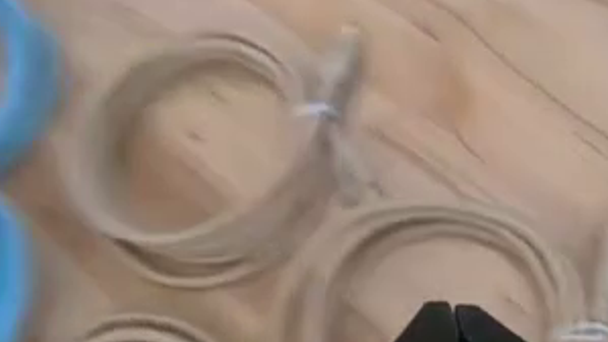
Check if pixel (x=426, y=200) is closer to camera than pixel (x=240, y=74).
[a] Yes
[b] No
[a] Yes

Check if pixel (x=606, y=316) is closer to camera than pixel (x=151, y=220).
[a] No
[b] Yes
[b] Yes

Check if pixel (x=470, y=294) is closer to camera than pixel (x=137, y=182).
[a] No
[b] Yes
[b] Yes

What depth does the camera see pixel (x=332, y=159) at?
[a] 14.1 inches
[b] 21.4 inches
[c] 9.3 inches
[a] 14.1 inches

